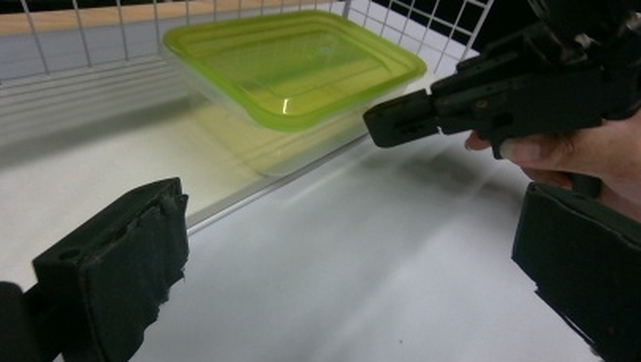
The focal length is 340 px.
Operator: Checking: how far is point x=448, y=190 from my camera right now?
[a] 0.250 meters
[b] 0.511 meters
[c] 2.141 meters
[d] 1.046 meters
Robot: a
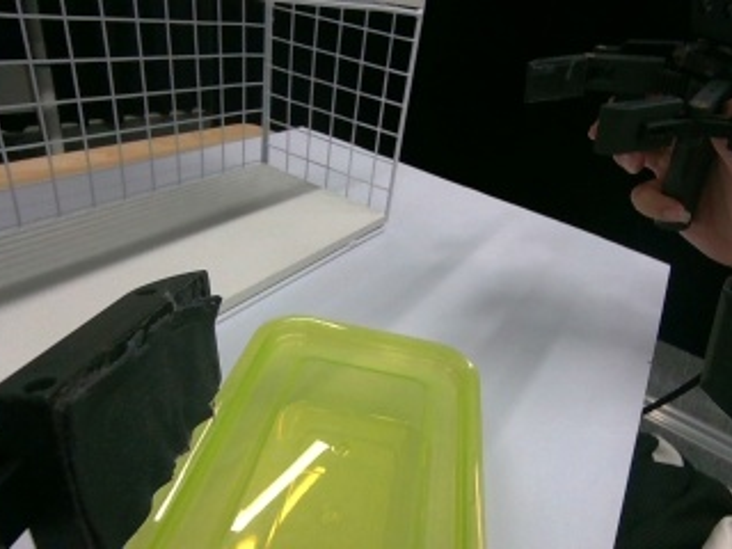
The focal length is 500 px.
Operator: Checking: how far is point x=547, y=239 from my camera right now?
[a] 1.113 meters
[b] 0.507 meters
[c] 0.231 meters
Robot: b
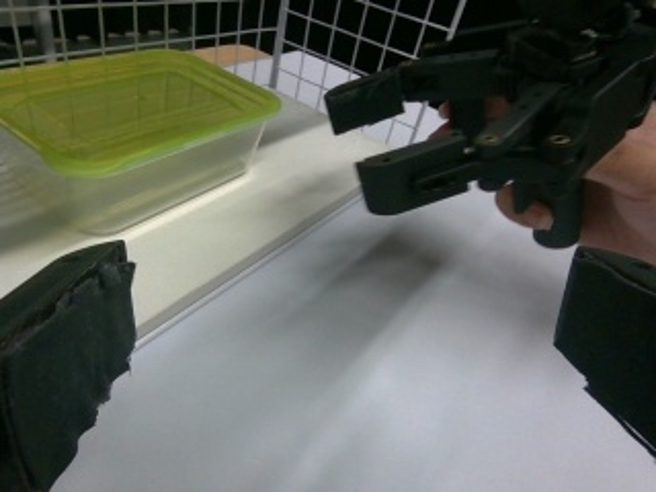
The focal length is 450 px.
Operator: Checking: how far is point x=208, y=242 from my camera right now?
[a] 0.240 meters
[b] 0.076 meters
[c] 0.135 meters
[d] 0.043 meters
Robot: a
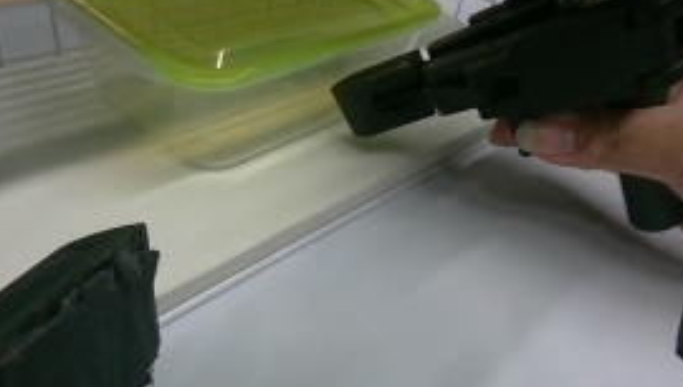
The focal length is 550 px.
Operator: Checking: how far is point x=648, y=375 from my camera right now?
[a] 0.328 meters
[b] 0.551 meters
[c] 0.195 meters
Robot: c
